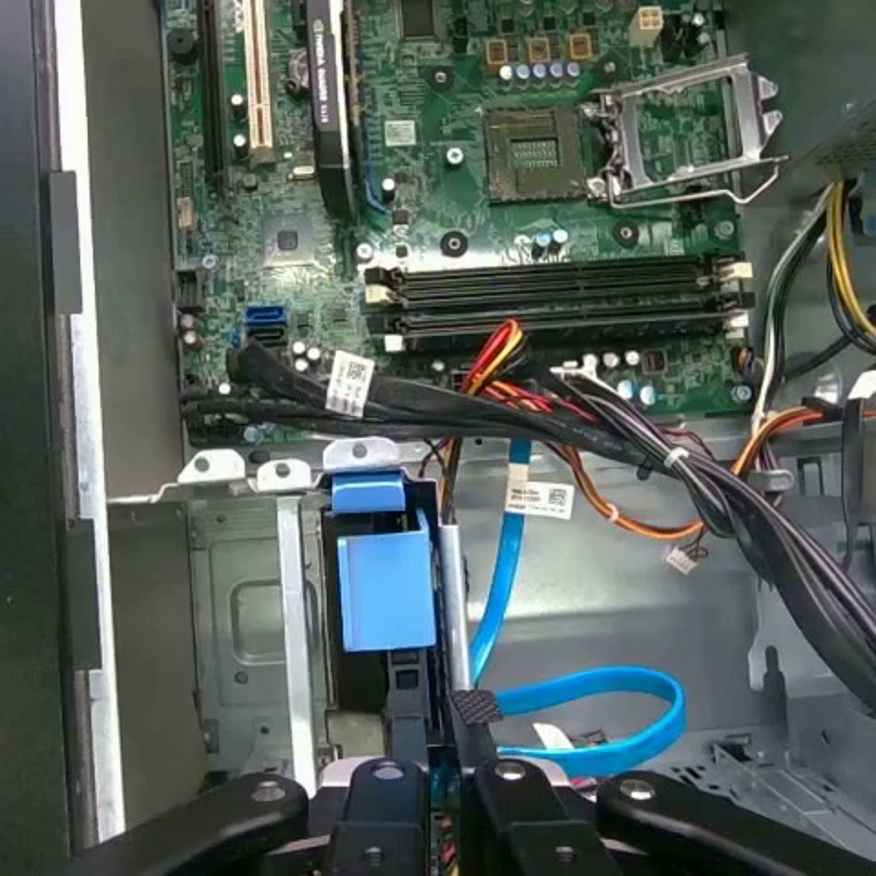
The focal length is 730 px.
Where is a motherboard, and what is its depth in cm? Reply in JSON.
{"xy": [404, 174], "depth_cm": 31.3}
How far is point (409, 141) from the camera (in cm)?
31.5
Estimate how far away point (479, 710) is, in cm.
14.9
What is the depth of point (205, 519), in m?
0.317
